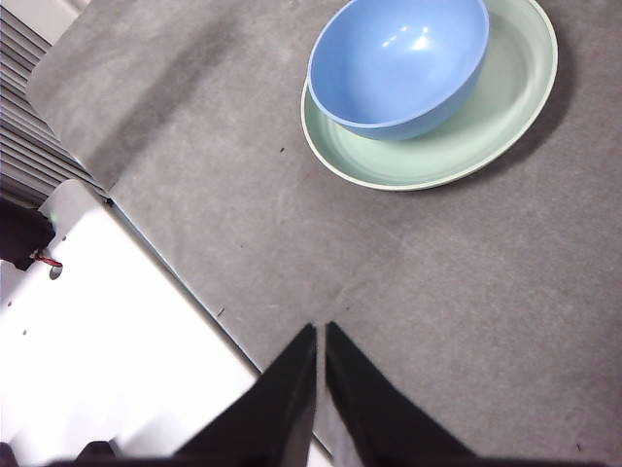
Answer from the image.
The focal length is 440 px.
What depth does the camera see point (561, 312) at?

0.271 m

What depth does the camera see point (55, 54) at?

0.661 m

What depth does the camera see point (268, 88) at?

0.450 m

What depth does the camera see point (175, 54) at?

0.535 m

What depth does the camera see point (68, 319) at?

0.443 m

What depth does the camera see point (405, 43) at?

0.384 m

